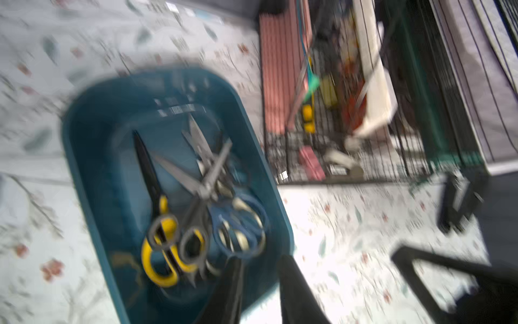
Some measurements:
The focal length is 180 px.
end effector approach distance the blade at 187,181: 12.9 centimetres
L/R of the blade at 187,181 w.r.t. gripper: left
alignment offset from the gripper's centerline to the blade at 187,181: left 8.8 centimetres, down 3.5 centimetres
